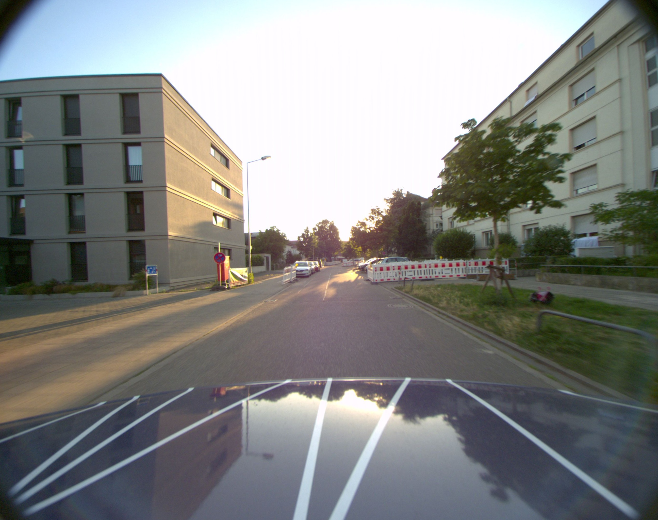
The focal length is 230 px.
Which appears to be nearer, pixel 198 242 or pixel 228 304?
pixel 228 304

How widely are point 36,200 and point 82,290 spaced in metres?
6.70

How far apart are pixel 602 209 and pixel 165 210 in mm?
23237

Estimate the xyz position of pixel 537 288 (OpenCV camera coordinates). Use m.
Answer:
(8.37, 1.05, 9.36)

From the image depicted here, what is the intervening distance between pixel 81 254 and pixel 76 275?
51.5 inches

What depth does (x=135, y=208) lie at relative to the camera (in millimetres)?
16304

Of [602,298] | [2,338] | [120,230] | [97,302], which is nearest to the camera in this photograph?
[2,338]

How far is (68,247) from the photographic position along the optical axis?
1379 centimetres

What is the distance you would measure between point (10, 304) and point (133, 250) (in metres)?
5.47

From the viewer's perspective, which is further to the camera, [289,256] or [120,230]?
[289,256]

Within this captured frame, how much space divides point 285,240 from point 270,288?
123 ft

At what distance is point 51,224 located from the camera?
1368 cm

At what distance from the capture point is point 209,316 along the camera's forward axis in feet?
23.9

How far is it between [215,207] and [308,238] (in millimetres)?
25624

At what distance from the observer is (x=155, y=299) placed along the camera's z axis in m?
10.8

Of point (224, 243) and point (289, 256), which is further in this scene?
point (289, 256)

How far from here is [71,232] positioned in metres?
13.9

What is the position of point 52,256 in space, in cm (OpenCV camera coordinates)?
(-1651, -34, 1374)

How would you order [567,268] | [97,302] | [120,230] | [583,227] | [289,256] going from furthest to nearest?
1. [289,256]
2. [583,227]
3. [120,230]
4. [97,302]
5. [567,268]

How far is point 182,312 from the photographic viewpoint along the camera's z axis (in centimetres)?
793

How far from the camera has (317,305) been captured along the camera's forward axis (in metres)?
8.49

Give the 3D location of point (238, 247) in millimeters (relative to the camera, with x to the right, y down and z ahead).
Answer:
(-9434, -1516, 23648)

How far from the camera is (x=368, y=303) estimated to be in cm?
843
